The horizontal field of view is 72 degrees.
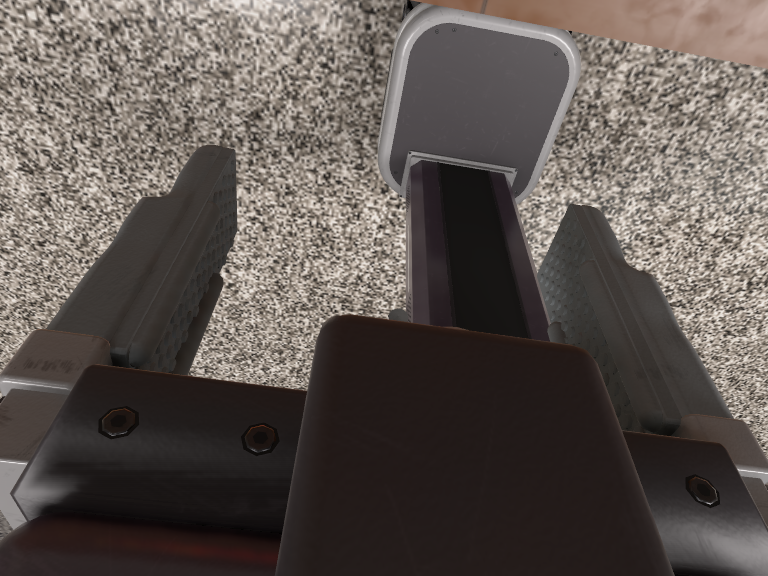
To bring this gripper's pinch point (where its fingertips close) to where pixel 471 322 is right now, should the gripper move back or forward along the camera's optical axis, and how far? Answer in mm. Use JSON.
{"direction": "forward", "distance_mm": 680}

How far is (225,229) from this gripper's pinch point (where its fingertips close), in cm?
5.0

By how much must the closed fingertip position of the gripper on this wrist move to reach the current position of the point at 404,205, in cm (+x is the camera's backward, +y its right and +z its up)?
(-146.8, 5.9, 23.4)

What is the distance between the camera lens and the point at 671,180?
5.056 ft

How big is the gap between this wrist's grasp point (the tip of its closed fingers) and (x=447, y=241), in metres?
0.848

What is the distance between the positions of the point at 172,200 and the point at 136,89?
4.995 feet

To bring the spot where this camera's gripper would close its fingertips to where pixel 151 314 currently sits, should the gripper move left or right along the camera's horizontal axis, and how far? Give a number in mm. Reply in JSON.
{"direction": "left", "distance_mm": 46}

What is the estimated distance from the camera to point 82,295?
9.4 cm

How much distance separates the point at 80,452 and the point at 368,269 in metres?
1.735

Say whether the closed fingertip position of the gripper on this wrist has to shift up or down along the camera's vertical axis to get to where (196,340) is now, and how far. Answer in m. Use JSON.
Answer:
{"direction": "down", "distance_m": 0.033}

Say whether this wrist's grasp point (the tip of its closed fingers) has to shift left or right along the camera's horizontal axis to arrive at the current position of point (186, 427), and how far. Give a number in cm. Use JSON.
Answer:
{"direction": "left", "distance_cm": 3.0}

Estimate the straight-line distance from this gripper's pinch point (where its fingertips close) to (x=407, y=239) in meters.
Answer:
0.937

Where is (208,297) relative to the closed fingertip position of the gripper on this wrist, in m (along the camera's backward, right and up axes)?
(0.026, -0.048, -0.024)

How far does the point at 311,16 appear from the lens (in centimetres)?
128.1

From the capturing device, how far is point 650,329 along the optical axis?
0.113 meters

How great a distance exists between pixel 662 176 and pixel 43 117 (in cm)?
177.5

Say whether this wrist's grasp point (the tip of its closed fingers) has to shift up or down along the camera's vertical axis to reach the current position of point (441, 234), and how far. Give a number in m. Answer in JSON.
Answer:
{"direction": "up", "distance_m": 0.082}

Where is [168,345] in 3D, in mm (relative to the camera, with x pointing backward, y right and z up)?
(-109, -45, -12)

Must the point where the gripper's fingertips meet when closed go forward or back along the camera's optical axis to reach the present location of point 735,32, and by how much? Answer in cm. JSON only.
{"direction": "forward", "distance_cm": 35.1}

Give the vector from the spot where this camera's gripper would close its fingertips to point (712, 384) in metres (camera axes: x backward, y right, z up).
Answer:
(0.053, 0.060, -0.040)
